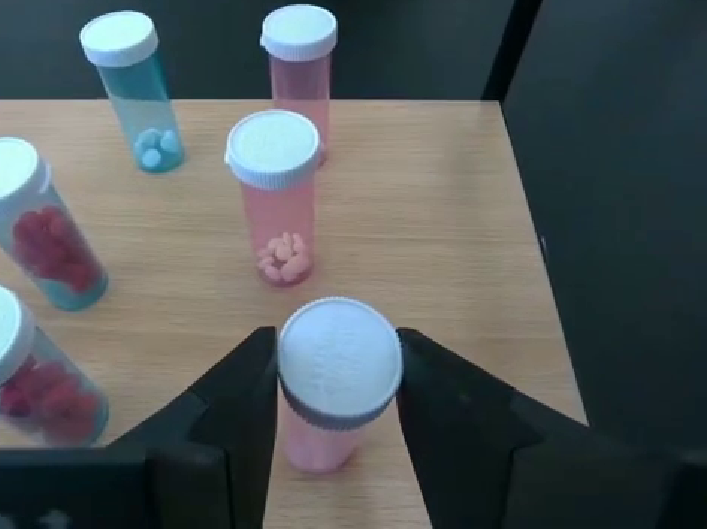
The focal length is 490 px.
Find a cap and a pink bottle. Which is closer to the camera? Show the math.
Cap: pixel (340, 347), depth: about 8.7 cm
Pink bottle: pixel (274, 138), depth: about 13.0 cm
Comparison: 8.7 < 13.0
Closer: cap
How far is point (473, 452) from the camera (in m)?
0.07
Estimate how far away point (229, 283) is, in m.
0.17
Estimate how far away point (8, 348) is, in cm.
10.2
